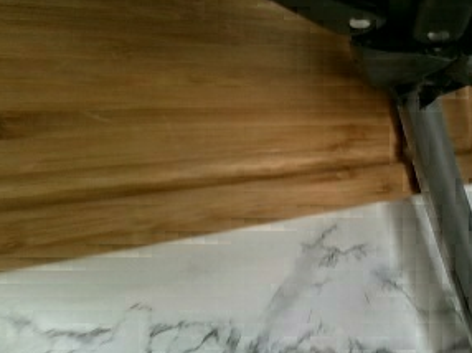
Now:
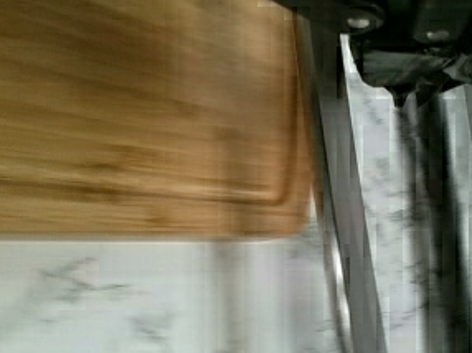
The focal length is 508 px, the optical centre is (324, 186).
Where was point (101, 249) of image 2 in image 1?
[340, 218]
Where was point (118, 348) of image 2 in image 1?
[371, 300]
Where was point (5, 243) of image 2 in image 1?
[275, 226]
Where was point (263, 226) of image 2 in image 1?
[465, 173]
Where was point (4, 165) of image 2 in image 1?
[271, 162]
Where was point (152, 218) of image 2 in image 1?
[381, 184]
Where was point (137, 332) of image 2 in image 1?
[381, 284]
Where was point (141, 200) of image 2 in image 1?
[369, 170]
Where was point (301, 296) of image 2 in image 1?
out of view
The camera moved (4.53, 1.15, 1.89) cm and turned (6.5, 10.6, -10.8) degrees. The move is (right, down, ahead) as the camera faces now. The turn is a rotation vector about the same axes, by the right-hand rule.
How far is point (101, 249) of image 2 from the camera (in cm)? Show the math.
Match in image 1: (340, 218)
Lens distortion: small
With the camera's turn undone = (340, 218) rotated by (-6.5, -10.6, 10.8) degrees = (233, 271)
Disparity in x = 233 − 101 = 132 px
Pixels from centre = 233 − 324 = -91 px
Depth = (focal length × move right − pixels from centre × move ahead) / disparity = (508 × 4.53 − (-91) × 1.89) / 132 = (2301.24 − (-171.99)) / 132 = 2473.23 / 132 = 18.7 cm
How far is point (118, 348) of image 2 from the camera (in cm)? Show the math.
Match in image 1: (371, 300)
Lens distortion: small
With the camera's turn undone = (371, 300) rotated by (-6.5, -10.6, 10.8) degrees = (249, 361)
Disparity in x = 249 − 118 = 131 px
Pixels from centre = 249 − 324 = -75 px
Depth = (focal length × move right − pixels from centre × move ahead) / disparity = (508 × 4.53 − (-75) × 1.89) / 131 = (2301.24 − (-141.75)) / 131 = 2442.99 / 131 = 18.6 cm
